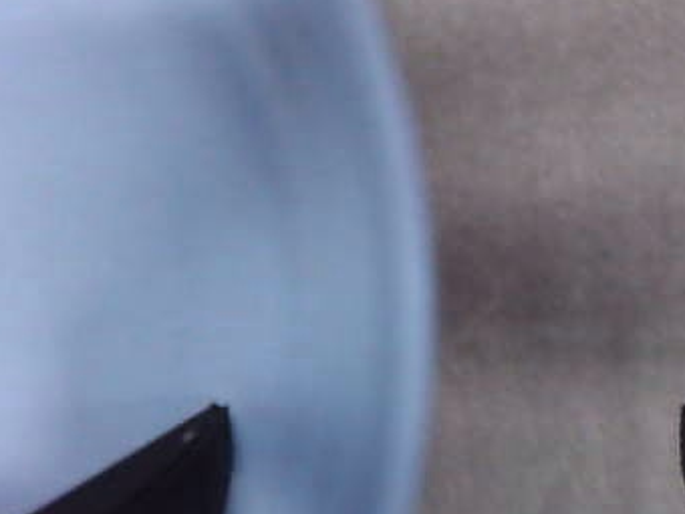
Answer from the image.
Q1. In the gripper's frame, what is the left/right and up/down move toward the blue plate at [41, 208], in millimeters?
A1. Shift 74 millimeters left and 21 millimeters up.

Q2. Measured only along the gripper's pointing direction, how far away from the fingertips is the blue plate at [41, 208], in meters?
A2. 0.04 meters in the pointing direction.

